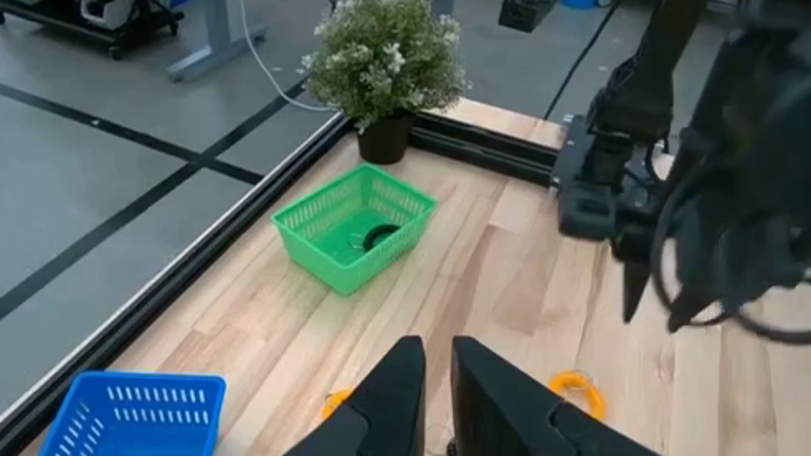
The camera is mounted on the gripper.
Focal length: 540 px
Operator: Gripper's leading side when heading for the orange spring keychain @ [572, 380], camera view: right or left?
Robot: Right
Operator: From the camera's perspective, if the gripper moves sideways to knock the orange spring keychain aside, is the gripper side farthest from the orange spring keychain its right or left?
Robot: Left
